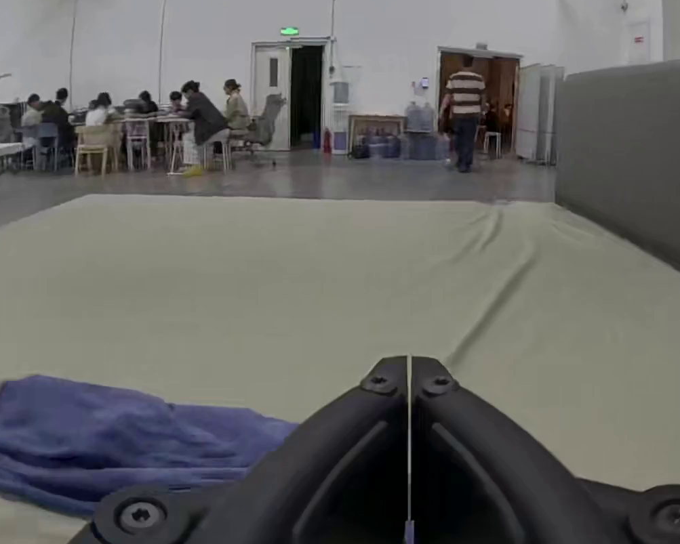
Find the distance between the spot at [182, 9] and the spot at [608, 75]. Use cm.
Roughly 765.3 cm.
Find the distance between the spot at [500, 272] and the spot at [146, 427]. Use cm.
Roughly 68.7 cm.
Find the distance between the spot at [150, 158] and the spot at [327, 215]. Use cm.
Roughly 518.5 cm.
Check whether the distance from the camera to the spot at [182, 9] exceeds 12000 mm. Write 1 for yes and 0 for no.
0
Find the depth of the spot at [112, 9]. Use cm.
The camera is 580.4 cm from the spot at [112, 9].
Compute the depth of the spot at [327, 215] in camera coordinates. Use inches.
46.8 in or so.
